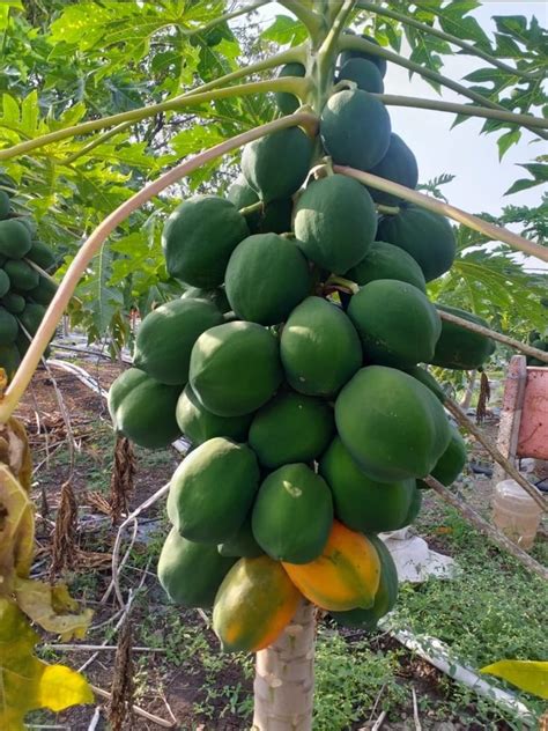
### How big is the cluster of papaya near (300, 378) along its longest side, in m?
The actual length of the cluster of papaya near (300, 378) is close to 0.8 m.

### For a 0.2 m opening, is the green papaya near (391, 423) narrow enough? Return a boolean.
True

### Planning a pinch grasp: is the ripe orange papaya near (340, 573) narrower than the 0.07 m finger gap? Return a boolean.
False

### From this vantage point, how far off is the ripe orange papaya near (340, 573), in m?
From the lens, the ripe orange papaya near (340, 573) is about 1.3 m away.

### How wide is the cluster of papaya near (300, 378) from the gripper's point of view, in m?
The real width of the cluster of papaya near (300, 378) is roughly 0.4 m.

